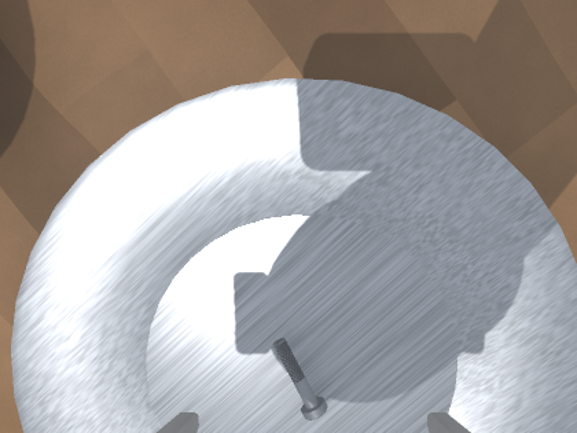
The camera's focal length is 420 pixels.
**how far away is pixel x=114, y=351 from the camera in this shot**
17.9 cm

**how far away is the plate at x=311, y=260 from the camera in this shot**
17.8 cm

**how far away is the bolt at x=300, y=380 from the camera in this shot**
17.3 cm

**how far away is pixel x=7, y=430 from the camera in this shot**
19.1 cm

